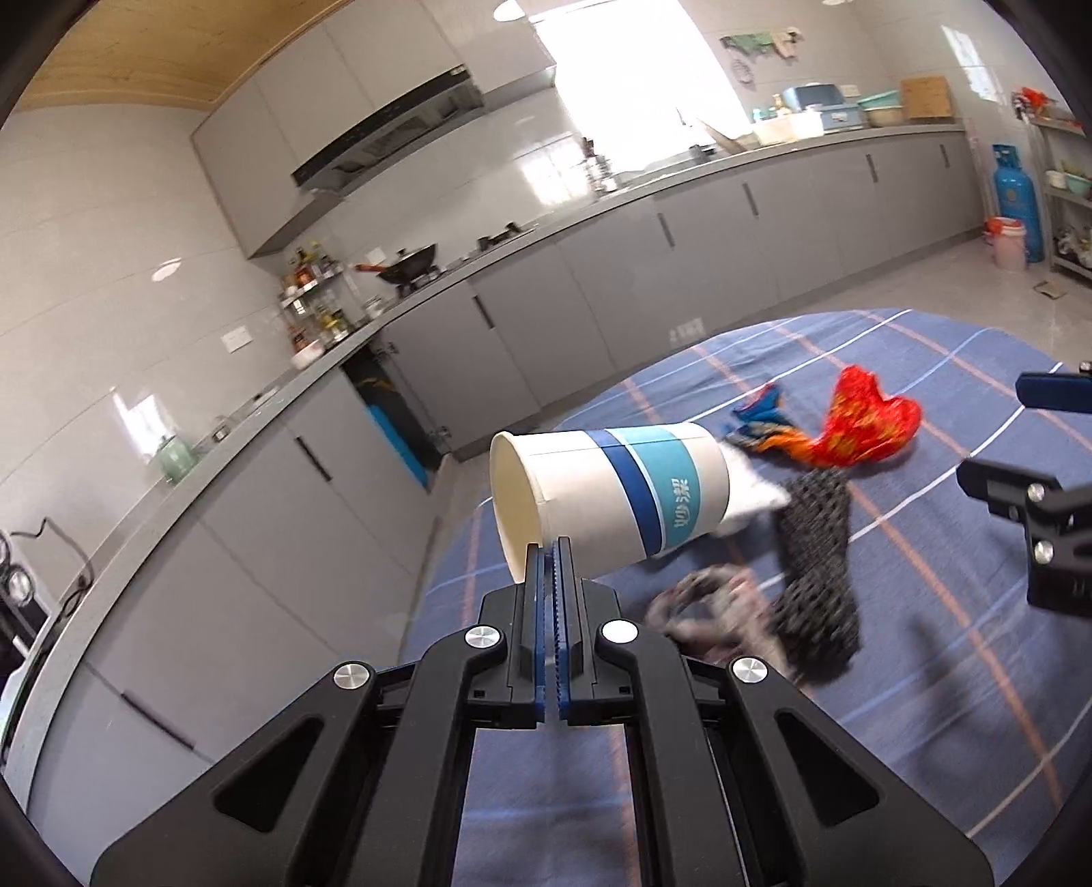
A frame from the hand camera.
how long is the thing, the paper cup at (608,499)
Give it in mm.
It's about 94 mm long.
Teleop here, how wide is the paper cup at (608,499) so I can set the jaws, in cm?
It measures about 4.9 cm.
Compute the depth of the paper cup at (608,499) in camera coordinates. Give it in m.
Estimated at 0.133 m.
